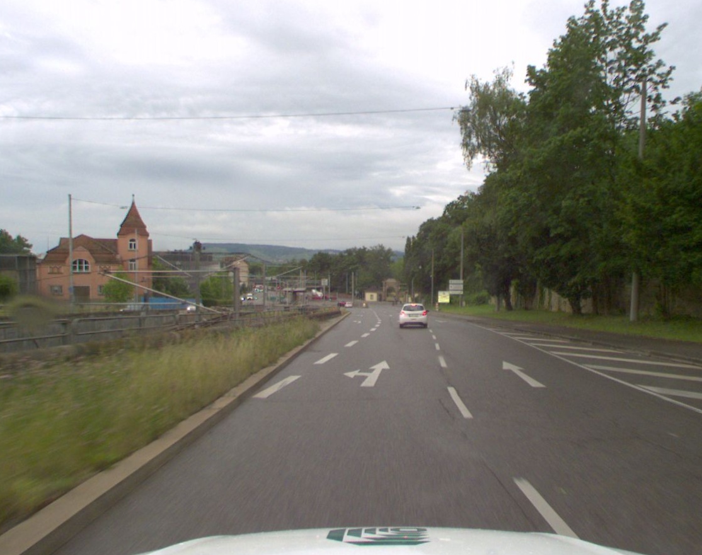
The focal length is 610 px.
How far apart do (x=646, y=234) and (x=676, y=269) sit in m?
1.64

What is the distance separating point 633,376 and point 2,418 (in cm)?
1120

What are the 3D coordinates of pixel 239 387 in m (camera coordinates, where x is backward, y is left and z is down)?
(-10.66, 1.91, 1.90)

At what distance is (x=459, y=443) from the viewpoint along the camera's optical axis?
656 centimetres

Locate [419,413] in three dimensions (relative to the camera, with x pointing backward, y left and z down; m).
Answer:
(-8.48, -0.97, 1.89)

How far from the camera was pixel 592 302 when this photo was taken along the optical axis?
40.6 m

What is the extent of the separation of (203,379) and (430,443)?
170 inches

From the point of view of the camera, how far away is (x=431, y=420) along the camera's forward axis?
25.8 ft

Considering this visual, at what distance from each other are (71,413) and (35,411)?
0.68 metres

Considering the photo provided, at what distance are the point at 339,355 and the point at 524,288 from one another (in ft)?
126

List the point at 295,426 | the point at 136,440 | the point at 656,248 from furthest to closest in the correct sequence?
1. the point at 656,248
2. the point at 295,426
3. the point at 136,440

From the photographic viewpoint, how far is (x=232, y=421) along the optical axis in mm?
8110

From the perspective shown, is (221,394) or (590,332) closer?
(221,394)

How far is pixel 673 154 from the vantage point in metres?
21.4

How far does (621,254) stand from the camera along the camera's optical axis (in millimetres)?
29250

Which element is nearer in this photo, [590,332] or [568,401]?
[568,401]

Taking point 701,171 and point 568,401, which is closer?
point 568,401

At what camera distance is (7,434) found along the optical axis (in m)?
5.22

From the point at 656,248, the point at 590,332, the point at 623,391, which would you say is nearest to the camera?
the point at 623,391

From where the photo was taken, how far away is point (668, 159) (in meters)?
21.5

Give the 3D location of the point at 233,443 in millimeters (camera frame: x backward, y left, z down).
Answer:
(-6776, 1289, 1830)

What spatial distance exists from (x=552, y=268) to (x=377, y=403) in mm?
31367

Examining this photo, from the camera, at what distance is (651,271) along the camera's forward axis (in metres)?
22.7
